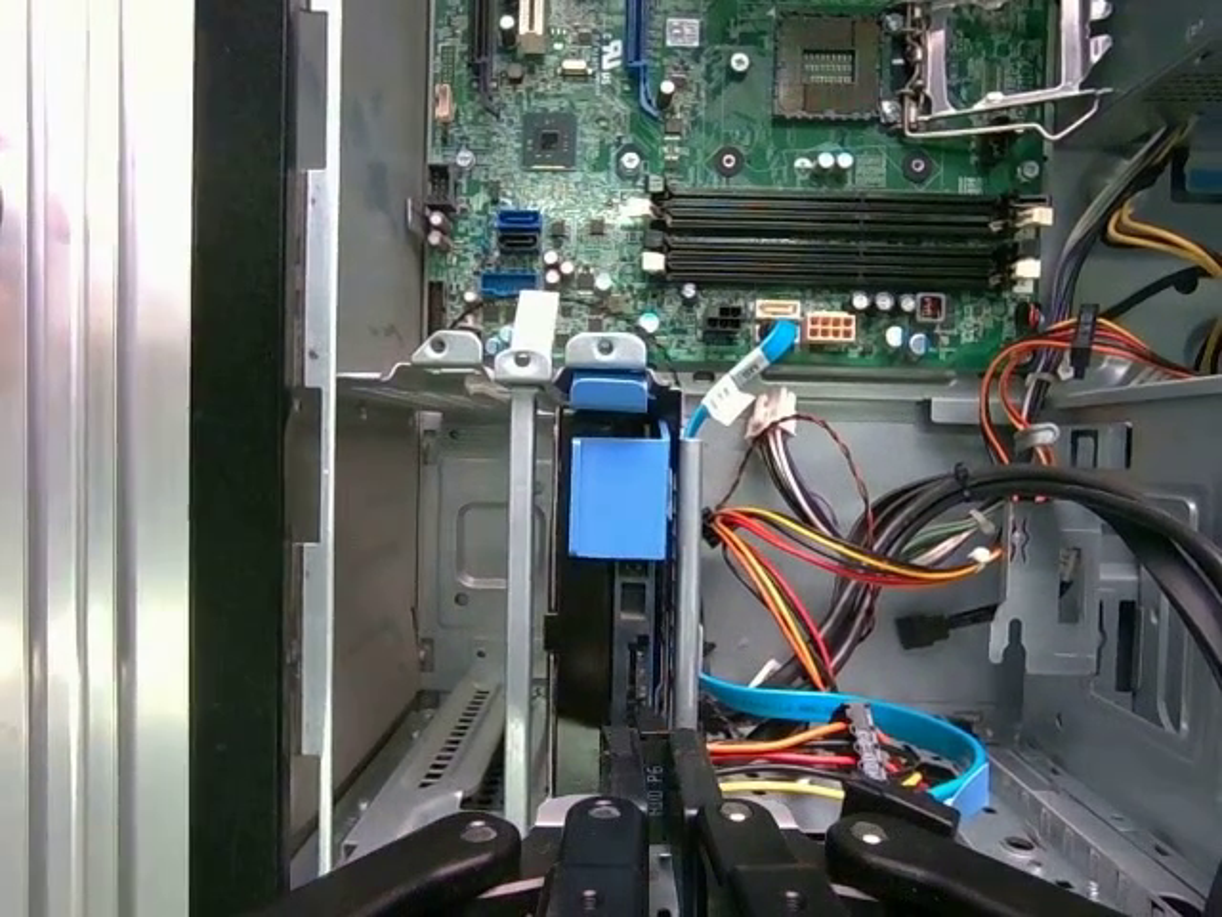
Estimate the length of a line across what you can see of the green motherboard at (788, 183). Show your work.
True size ≈ 24.0 cm
Opposite edges: (430, 178), (1039, 187)
Apparent size = √((1039 - 430)² + (187 - 178)²) = 609 px
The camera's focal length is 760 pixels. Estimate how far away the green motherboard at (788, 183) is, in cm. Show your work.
Depth = focal length × true size / apparent size = 760 × 24.0 / 609 = 30.0 cm
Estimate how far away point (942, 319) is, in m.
0.293
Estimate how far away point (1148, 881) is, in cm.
19.8
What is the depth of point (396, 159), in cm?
27.0
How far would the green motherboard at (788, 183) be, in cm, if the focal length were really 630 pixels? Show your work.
Depth = focal length × true size / apparent size = 630 × 24.0 / 609 = 24.8 cm
